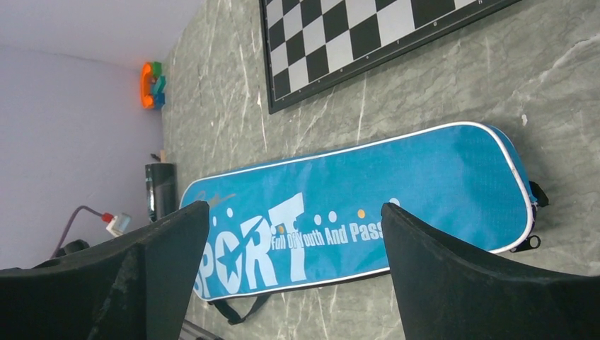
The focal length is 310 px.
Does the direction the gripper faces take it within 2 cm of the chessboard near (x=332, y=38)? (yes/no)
no

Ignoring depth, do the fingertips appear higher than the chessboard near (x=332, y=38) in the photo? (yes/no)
no

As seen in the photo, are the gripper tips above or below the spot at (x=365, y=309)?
above

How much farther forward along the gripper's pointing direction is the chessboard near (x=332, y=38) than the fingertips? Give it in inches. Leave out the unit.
10

